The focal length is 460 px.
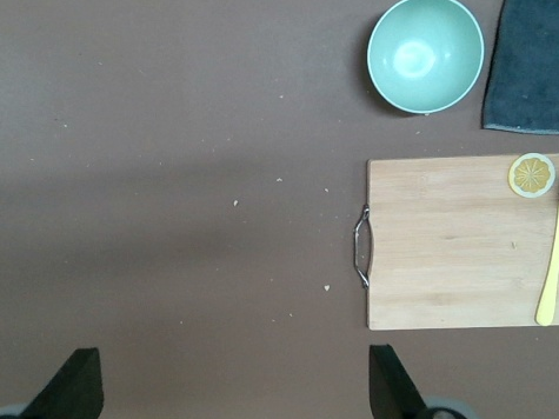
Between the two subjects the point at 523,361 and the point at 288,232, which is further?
the point at 523,361

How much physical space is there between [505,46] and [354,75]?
0.617 ft

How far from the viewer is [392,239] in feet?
2.005

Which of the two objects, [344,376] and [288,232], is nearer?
[288,232]

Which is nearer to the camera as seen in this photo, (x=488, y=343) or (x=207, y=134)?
(x=207, y=134)

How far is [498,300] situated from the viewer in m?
0.630

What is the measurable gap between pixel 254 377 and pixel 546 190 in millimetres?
473

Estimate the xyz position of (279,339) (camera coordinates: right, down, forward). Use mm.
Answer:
(0, 185, 658)

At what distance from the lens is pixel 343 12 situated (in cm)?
55.7

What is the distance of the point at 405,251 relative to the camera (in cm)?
61.5

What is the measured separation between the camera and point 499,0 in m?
0.554

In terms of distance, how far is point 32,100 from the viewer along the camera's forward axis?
581 mm

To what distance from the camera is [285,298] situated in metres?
0.643

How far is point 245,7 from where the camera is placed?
0.555 m

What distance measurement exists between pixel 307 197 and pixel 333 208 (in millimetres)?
38

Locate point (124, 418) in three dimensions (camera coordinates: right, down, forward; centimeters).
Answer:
(-23.3, 31.3, 68.8)

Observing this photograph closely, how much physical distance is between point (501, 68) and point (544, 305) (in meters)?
0.322

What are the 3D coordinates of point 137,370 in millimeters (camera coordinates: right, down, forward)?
(-208, 235, 670)

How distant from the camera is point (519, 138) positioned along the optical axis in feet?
1.943

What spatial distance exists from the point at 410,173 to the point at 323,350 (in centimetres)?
27.8

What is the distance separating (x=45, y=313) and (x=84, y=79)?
13.29 inches
